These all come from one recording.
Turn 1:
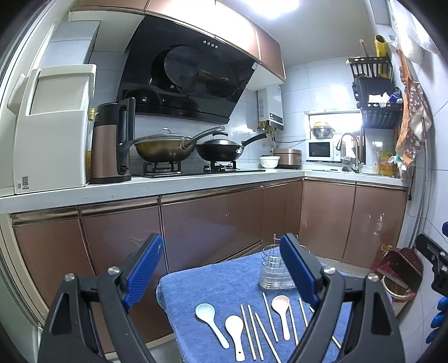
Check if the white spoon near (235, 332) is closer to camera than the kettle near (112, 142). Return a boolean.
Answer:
True
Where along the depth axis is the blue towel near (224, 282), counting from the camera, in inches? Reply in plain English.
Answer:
About 20.6 inches.
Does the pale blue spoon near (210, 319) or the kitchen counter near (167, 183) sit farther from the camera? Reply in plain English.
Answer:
The kitchen counter.
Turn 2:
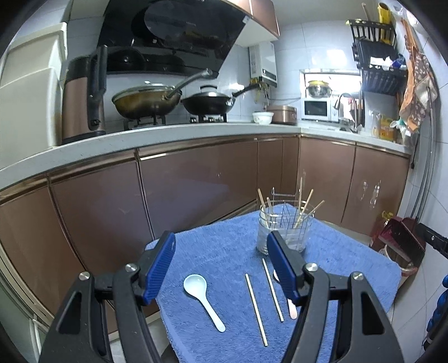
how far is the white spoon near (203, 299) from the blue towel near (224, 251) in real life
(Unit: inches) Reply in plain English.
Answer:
It's about 6.9 inches.
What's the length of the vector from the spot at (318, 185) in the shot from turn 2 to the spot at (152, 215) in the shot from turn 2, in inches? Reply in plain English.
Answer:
~47.0 inches
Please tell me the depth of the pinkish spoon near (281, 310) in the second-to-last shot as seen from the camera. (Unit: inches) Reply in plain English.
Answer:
Maybe 14.2 inches.
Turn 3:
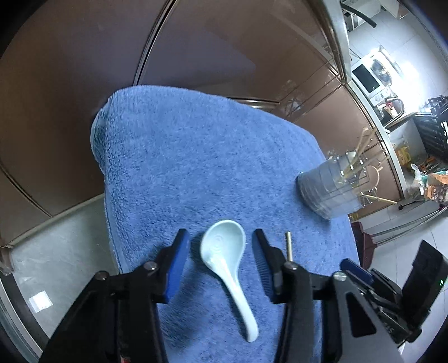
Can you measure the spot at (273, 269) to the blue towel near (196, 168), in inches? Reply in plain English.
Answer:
My estimate is 5.8 inches.
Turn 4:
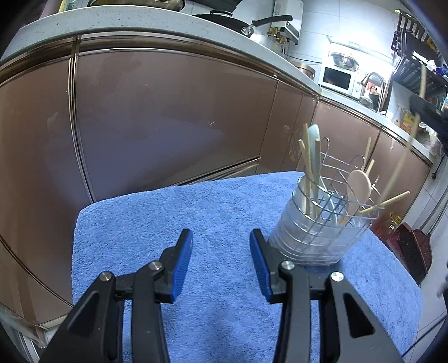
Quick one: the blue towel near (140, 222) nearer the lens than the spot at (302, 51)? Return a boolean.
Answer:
True
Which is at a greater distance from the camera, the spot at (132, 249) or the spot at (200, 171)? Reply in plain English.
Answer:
It would be the spot at (200, 171).
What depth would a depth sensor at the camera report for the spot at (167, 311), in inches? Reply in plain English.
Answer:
Looks like 5.9 inches.
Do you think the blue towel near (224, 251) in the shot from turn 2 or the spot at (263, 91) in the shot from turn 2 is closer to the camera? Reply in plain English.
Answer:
The blue towel near (224, 251) in the shot from turn 2, I think.
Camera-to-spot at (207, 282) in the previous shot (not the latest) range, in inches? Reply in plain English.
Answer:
5.9 inches.
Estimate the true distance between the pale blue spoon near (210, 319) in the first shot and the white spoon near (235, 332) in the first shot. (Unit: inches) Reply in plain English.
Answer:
Around 3.0 inches, point to point.
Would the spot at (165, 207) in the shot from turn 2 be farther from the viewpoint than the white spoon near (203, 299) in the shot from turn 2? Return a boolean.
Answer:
True
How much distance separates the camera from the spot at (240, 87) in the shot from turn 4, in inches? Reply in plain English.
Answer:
15.2 inches.
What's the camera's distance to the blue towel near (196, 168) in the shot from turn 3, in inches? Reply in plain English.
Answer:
It's 7.7 inches away.
